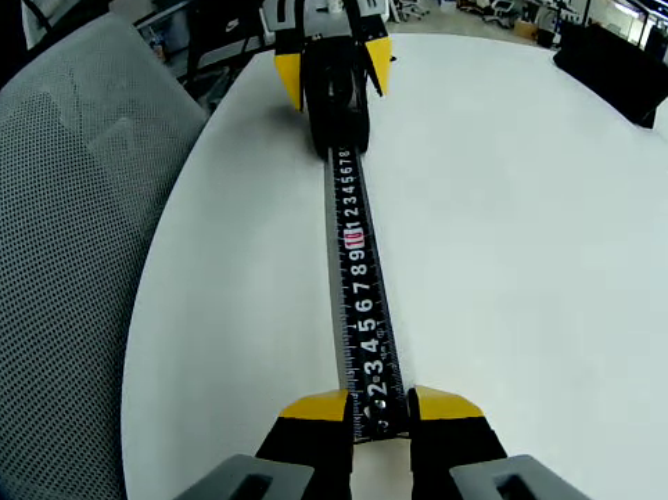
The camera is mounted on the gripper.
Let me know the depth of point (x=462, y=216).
17.6 cm
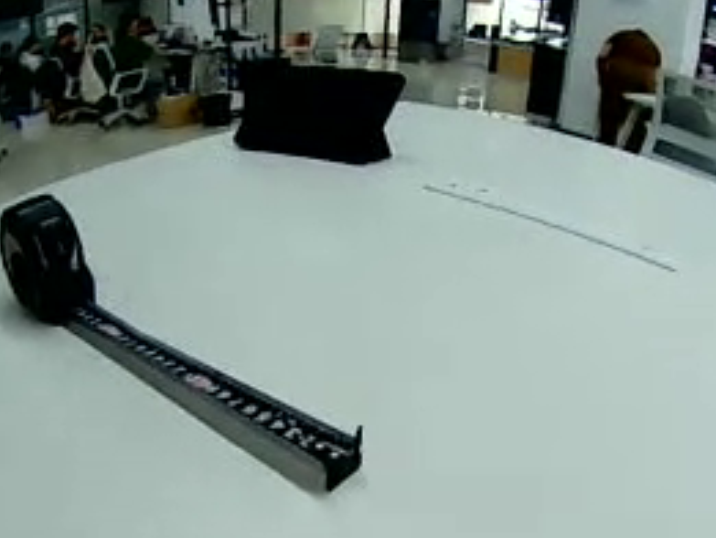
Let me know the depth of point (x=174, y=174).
74.2 cm
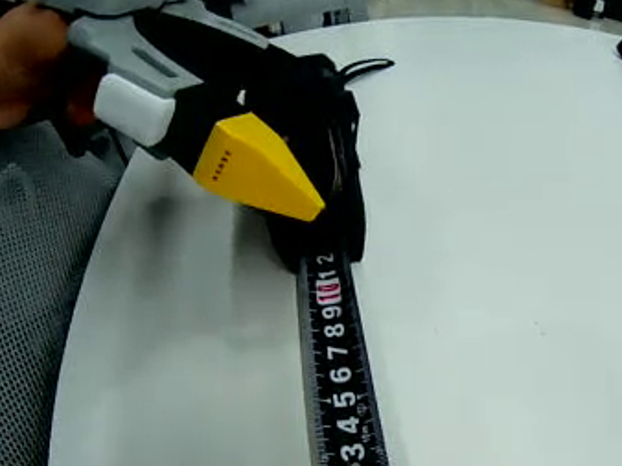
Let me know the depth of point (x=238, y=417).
14.3 cm
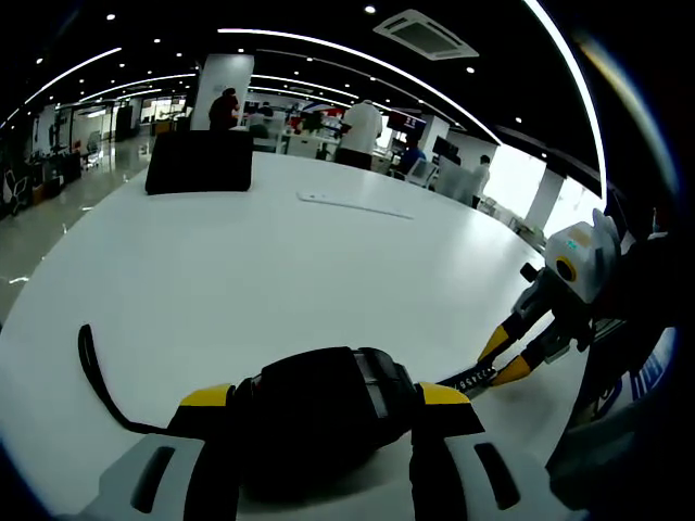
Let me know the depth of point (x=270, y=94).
491.2 cm
